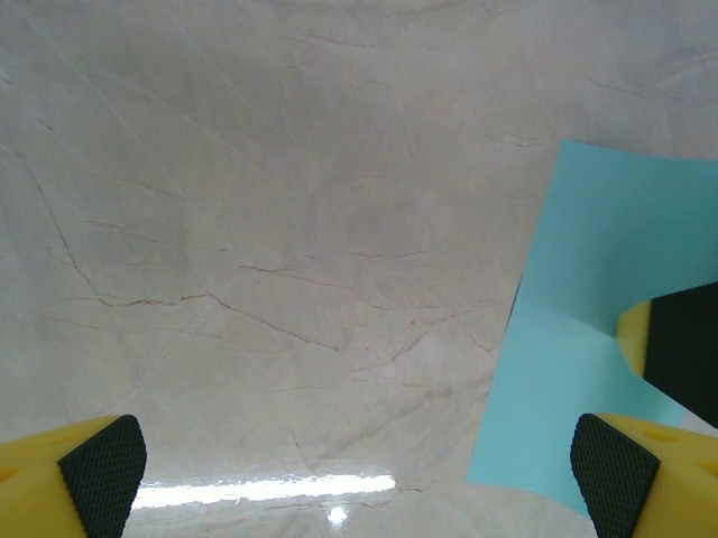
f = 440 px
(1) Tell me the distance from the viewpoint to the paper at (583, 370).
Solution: Roughly 0.249 m.
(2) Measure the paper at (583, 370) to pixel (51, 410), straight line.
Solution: Roughly 0.255 m.
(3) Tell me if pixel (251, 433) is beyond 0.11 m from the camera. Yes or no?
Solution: Yes.
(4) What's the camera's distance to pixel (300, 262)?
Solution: Roughly 0.180 m.
